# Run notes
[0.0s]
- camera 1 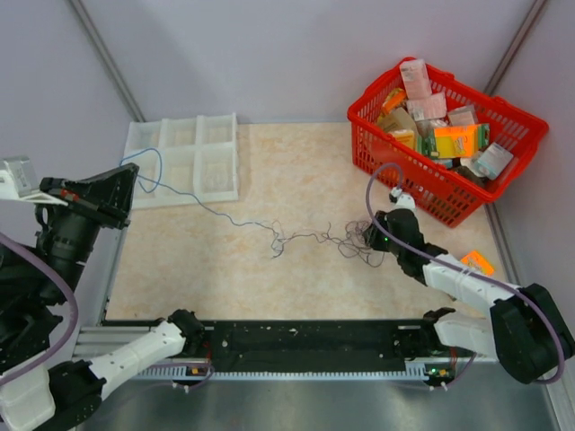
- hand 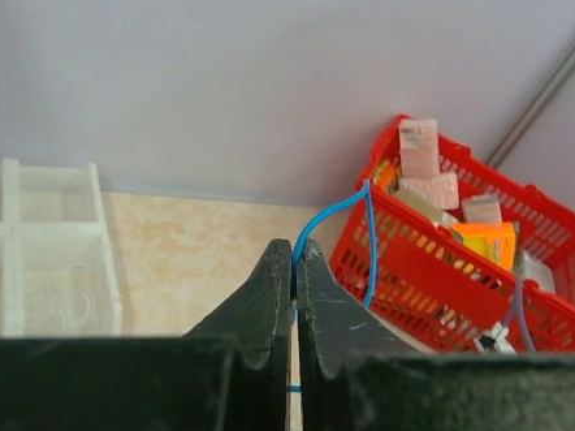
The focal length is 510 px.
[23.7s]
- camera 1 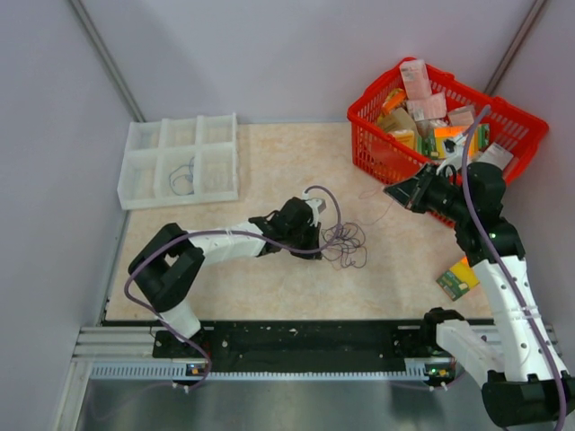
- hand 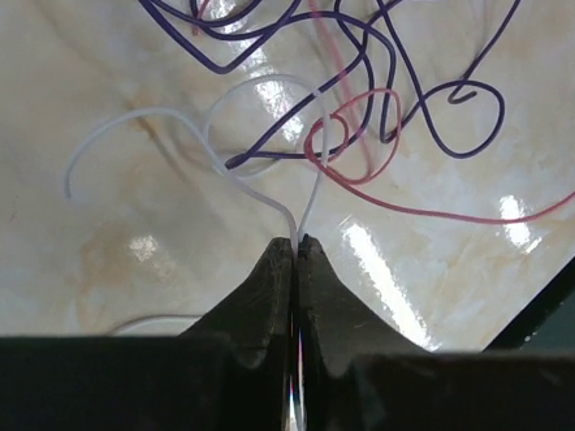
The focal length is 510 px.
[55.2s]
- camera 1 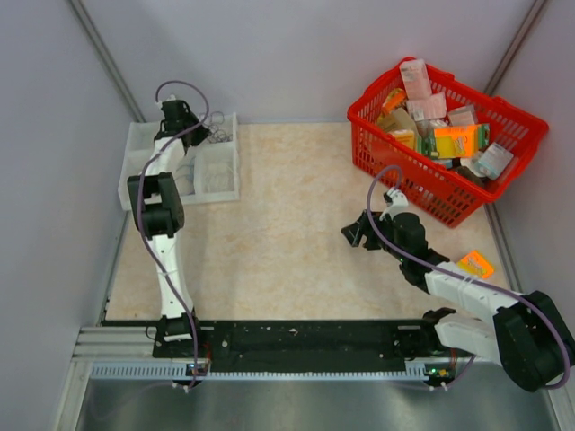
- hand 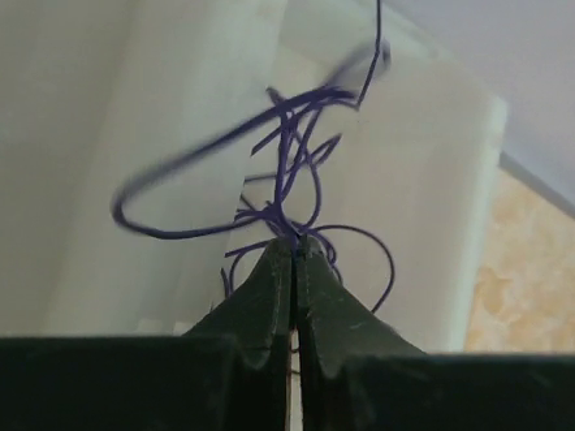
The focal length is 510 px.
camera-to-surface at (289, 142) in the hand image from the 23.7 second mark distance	7 in.
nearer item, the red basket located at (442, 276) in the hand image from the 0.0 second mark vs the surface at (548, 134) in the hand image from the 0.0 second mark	The red basket located at (442, 276) in the hand image from the 0.0 second mark.
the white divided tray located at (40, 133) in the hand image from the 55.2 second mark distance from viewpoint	7 in.
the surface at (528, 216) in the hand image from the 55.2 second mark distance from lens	14 in.
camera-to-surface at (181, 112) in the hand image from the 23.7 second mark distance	6 in.
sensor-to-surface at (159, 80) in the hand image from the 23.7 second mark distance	6 in.
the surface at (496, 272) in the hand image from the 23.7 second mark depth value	10 in.
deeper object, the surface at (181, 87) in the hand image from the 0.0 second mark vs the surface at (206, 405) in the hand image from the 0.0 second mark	The surface at (181, 87) in the hand image from the 0.0 second mark.
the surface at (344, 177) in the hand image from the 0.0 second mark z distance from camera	42 in.
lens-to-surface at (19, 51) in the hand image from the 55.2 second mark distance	7 in.
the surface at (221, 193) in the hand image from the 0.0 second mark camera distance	39 in.
